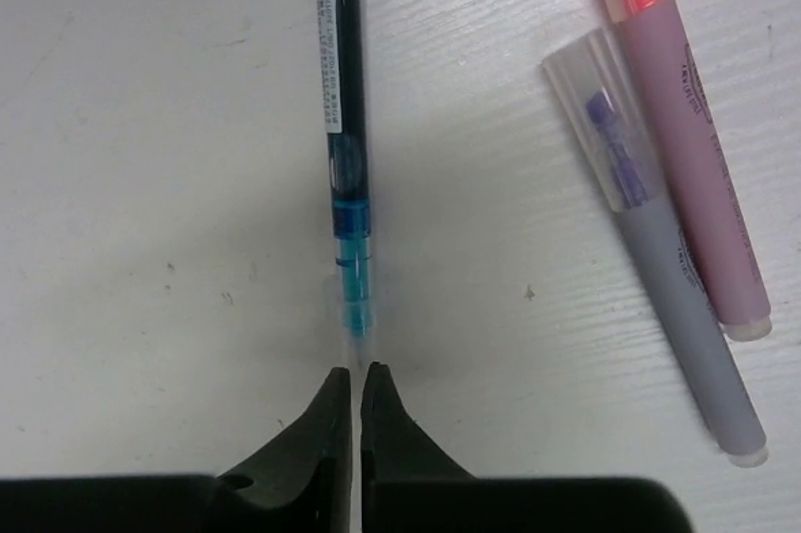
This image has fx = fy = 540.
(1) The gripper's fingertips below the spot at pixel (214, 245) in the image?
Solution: yes
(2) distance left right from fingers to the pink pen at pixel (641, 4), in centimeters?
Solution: right by 5.8 centimeters
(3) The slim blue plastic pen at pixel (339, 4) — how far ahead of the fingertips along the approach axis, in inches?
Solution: 2.0 inches
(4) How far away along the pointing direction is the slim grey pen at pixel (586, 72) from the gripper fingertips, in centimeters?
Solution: 3.8 centimeters
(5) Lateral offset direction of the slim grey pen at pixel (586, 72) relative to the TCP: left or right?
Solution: right
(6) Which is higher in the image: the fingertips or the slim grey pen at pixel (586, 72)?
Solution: the slim grey pen at pixel (586, 72)
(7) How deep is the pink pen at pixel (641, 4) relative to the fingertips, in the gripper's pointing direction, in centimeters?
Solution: 3.6 centimeters
